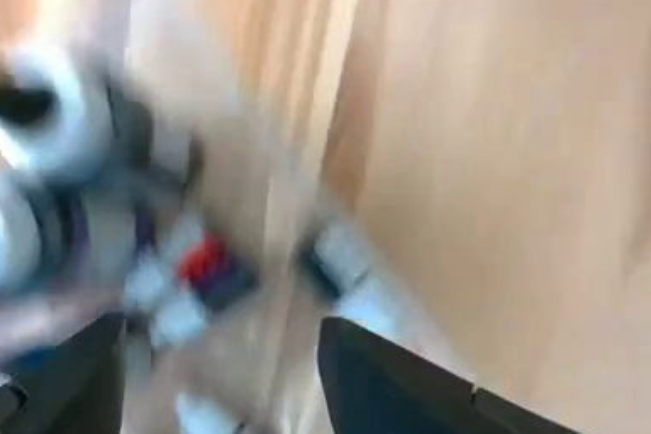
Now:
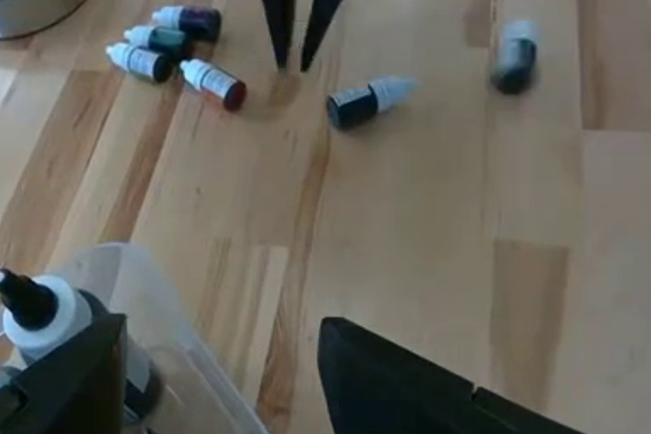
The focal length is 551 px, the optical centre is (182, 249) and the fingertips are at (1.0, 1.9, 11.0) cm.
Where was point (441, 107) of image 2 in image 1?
out of view
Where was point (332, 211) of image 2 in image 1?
out of view
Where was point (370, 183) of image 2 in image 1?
out of view
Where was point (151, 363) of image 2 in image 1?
[190, 130]
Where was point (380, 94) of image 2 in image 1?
out of view
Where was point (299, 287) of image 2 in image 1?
[380, 3]
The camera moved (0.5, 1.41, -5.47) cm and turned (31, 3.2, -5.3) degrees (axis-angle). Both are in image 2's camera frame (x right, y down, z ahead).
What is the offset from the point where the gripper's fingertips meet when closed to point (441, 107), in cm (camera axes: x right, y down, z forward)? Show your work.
Match in image 1: out of view, so can't triangulate
Depth ~ 30.5 cm
Right of the camera ~ 14.5 cm
Down from the camera ~ -7.9 cm
Offset = (right, down, depth) - fingertips = (14.5, -7.9, 30.5) - (1.0, 1.9, 11.0) = (13.5, -9.8, 19.5) cm
If I closed now, would that point be between the fingertips? no
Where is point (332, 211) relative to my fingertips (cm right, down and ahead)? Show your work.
Match in image 1: out of view, so can't triangulate
Depth ~ 28.8 cm
Right of the camera = (x - centre x) * depth / focal length = (332 - 182) * 28.8 / 551 = 7.8 cm
Down from the camera = (y - centre y) * depth / focal length = (211 - 249) * 28.8 / 551 = -2.0 cm
Offset = (right, down, depth) - fingertips = (7.8, -2.0, 28.8) - (1.0, 1.9, 11.0) = (6.8, -3.9, 17.8) cm
If I closed now, would that point be between the fingertips? no
